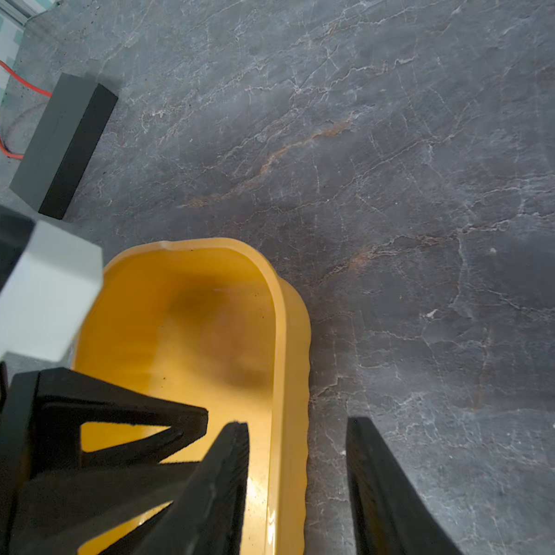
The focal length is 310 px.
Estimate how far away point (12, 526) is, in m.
0.095
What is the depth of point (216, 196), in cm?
28.4
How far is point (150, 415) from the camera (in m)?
0.162
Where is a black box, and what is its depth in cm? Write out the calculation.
Position in the image: (46, 180)
Edges: (33, 208), (92, 79)
Apparent size = sqrt((92 - 33)**2 + (208 - 79)**2) = 142 px
True size ~ 16.1 cm
Depth = focal length * true size / apparent size = 310 * 16.1 / 142 = 35.1 cm
